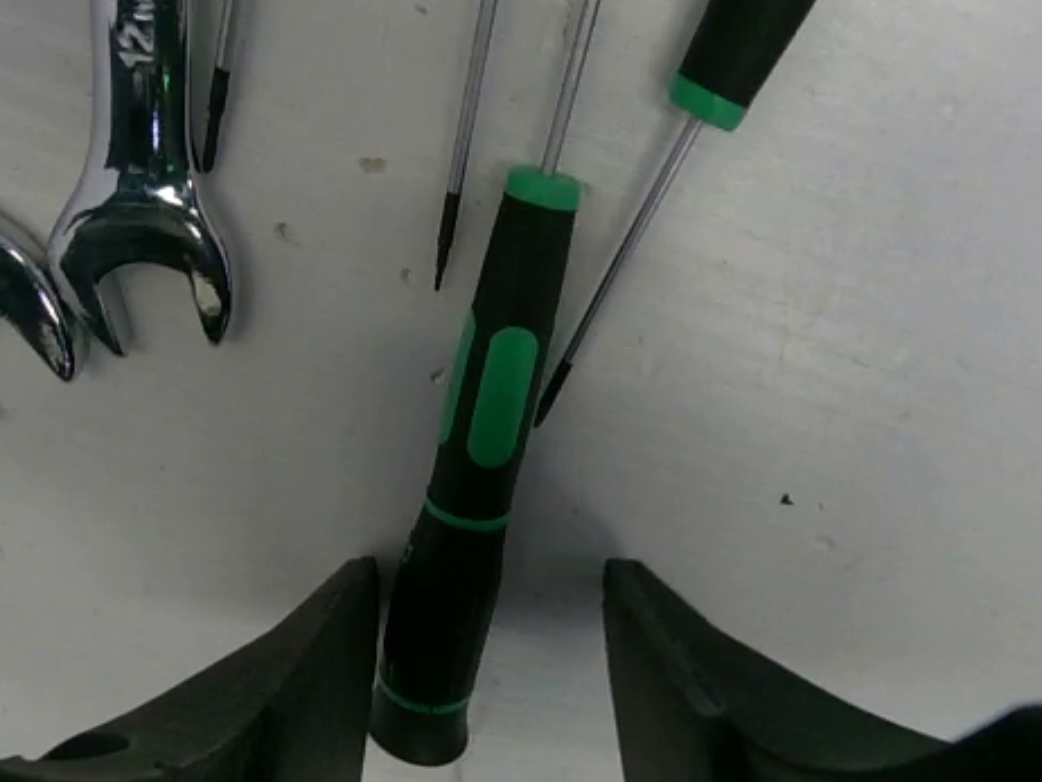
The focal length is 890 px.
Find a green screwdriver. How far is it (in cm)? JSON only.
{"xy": [447, 584], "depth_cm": 13.6}
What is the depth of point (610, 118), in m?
0.115
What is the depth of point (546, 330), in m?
0.121
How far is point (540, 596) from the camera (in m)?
0.152
